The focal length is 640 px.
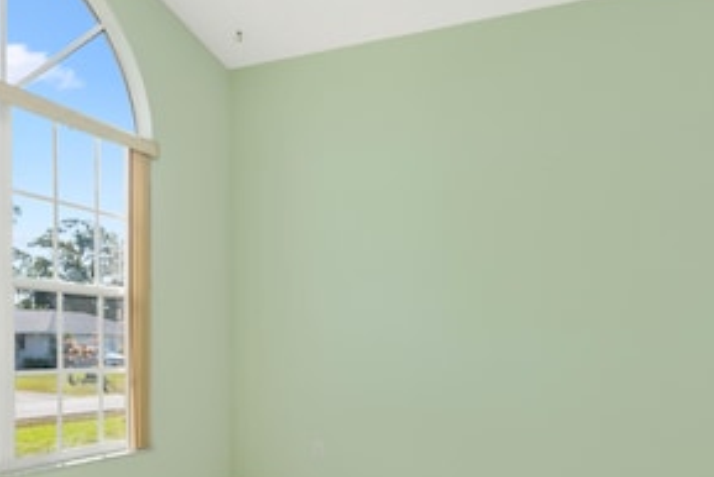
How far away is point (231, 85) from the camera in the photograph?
5172 mm

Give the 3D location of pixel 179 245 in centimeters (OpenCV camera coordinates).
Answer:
(-119, 9, 450)

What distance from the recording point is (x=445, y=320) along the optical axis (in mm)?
4132

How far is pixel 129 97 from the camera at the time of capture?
440 cm

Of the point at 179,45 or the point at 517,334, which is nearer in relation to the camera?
the point at 517,334

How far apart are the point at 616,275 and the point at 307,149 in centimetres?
232

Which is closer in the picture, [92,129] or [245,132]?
[92,129]

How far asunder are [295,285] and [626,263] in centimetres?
227

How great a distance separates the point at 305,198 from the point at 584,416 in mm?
2441

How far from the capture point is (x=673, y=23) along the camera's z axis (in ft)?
12.5

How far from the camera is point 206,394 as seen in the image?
455 cm

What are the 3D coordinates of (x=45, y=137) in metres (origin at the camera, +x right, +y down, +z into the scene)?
(-1.71, -0.52, 3.83)

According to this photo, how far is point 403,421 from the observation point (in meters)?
4.15

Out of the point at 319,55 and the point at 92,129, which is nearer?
the point at 92,129

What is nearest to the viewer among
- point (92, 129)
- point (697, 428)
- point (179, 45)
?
point (697, 428)

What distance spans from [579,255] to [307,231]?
6.28 ft

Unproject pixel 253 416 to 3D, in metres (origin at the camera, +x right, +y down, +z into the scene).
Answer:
(-0.76, 1.35, 4.68)

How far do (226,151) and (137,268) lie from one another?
1.26 metres

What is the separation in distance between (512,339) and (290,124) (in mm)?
2247

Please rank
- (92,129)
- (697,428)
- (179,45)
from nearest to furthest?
(697,428)
(92,129)
(179,45)

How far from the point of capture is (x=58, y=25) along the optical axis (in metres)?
4.07

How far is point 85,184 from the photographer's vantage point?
4068 millimetres

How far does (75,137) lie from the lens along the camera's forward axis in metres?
3.99
